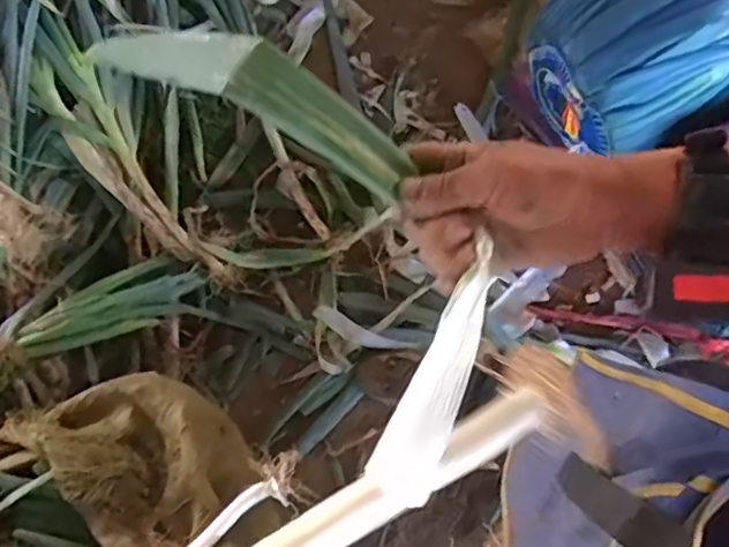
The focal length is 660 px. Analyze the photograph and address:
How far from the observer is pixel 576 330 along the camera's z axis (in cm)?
119.1

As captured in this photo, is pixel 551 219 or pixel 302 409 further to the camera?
pixel 302 409

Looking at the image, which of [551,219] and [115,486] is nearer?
[551,219]

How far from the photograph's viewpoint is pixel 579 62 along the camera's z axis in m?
0.96

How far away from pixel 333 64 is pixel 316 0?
134 millimetres

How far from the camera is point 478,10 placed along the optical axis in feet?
4.64

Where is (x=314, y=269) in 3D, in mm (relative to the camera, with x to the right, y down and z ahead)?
(-93, -7, 1227)

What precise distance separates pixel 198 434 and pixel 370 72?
0.83 m

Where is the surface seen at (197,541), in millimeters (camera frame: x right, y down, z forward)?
(-223, 359, 886)

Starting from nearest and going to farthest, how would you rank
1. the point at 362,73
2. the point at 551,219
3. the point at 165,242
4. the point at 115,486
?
the point at 551,219 → the point at 115,486 → the point at 165,242 → the point at 362,73

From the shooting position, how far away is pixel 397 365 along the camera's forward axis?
1165 millimetres

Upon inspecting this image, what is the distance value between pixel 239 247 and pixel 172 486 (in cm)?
46.6

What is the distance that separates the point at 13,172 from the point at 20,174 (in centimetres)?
1.1

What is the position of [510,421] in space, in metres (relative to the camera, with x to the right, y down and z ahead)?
(0.093, 0.095, 0.422)

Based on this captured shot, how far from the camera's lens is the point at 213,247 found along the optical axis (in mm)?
1189

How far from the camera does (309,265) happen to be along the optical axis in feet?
4.04

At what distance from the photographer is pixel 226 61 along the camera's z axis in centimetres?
36.9

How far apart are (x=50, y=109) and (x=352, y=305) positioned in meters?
0.63

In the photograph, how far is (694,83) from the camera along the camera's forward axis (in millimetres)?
950

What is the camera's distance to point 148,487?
93.9 centimetres

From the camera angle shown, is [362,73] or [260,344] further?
[362,73]

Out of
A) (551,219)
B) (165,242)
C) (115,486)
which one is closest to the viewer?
(551,219)

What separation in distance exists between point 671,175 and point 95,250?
1.09 metres
